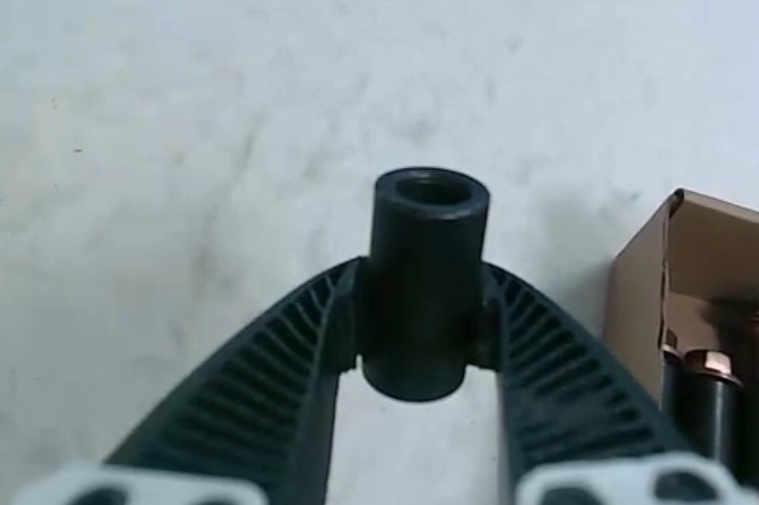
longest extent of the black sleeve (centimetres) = 4.3
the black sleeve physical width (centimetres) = 2.4
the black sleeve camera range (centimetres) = 12.0
